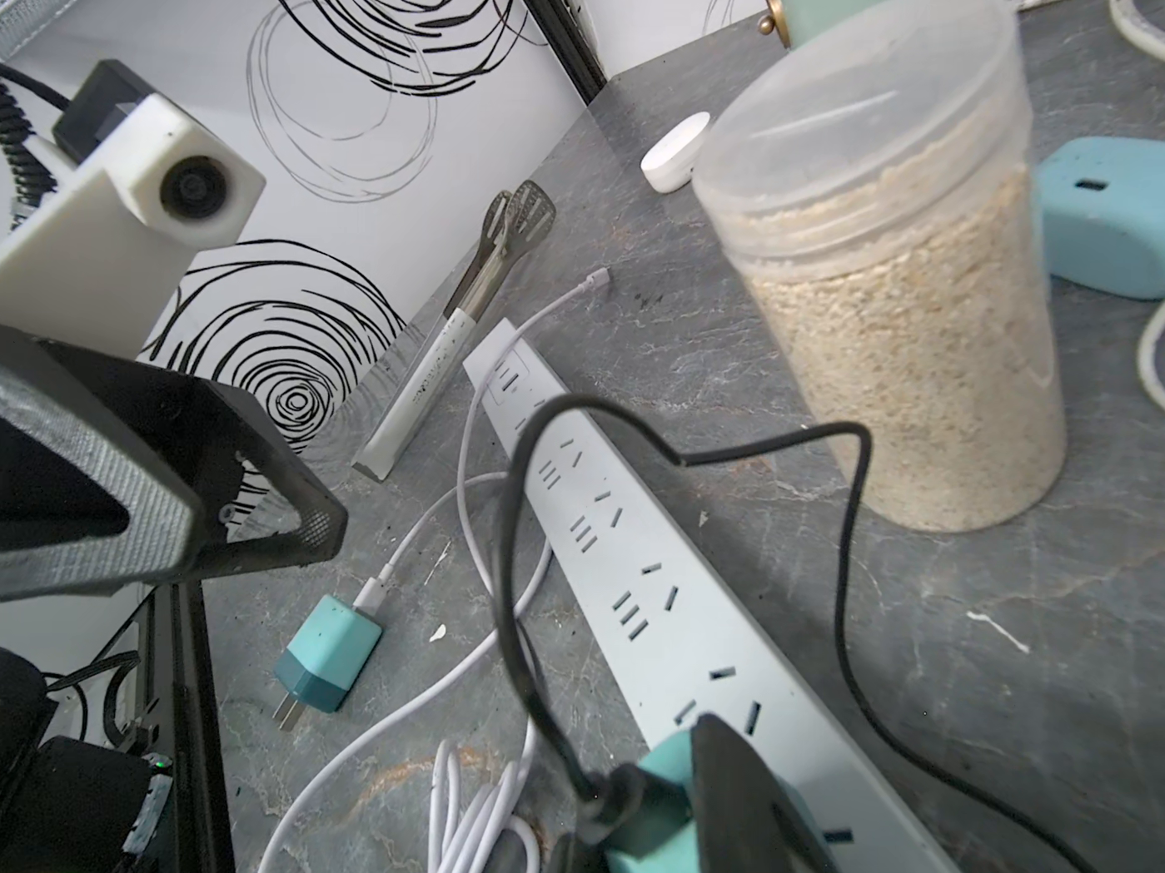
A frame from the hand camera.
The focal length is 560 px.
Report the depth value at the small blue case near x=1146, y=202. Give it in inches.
6.7in
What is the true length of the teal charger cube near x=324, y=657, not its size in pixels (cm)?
7.8cm
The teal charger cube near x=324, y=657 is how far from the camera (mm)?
294mm
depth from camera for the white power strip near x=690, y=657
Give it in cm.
16.0cm
